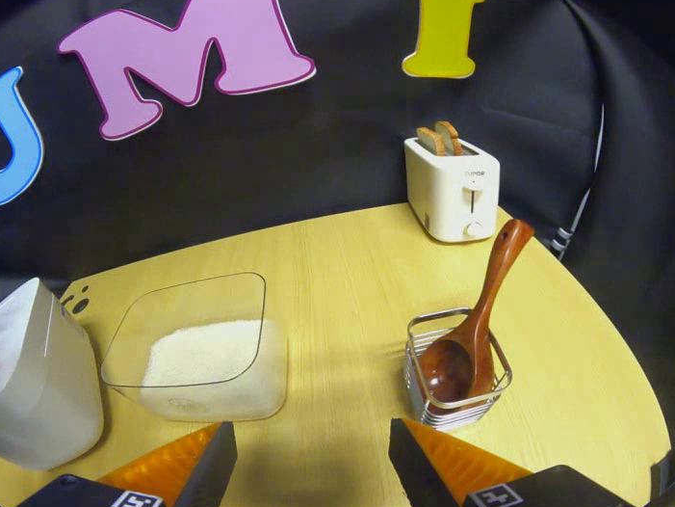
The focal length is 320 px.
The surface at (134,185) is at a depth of 18.7 inches.
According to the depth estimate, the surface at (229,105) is 16.5 inches from the camera.
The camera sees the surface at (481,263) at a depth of 18.6 inches.
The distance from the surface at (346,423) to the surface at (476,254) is 14.5 inches.
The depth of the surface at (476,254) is 19.4 inches.
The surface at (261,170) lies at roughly 21.3 inches from the camera.
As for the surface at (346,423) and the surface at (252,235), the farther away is the surface at (252,235).
